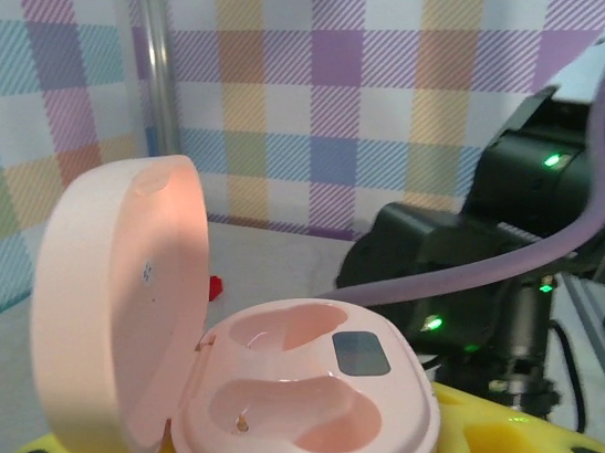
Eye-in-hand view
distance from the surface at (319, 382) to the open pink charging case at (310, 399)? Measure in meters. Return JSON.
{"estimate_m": 0.003}

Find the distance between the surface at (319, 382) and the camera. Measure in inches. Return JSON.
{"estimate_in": 2.7}

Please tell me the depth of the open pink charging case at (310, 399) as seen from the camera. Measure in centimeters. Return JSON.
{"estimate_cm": 6.7}

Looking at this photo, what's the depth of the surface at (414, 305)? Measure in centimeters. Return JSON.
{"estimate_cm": 17.8}

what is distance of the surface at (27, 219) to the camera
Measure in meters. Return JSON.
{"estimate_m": 0.605}

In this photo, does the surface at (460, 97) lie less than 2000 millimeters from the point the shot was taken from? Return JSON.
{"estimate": true}

